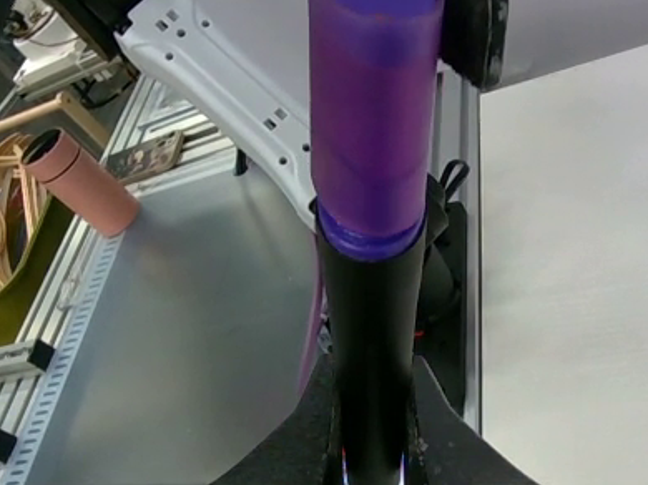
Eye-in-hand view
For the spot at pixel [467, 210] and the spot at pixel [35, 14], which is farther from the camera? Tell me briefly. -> The spot at pixel [35, 14] is the more distant one.
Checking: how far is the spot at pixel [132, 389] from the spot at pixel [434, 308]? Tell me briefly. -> My estimate is 33.5 centimetres.
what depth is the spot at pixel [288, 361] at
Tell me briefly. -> The camera is 58.3 centimetres from the spot at pixel [288, 361].
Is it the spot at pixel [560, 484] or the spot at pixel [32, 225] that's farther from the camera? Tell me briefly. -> The spot at pixel [32, 225], it's more distant.
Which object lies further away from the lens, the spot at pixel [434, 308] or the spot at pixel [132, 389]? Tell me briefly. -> Farther: the spot at pixel [132, 389]
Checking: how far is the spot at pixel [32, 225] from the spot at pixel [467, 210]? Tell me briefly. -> 120.6 centimetres
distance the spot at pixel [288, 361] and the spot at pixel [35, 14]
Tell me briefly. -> Straight line: 98.1 centimetres.
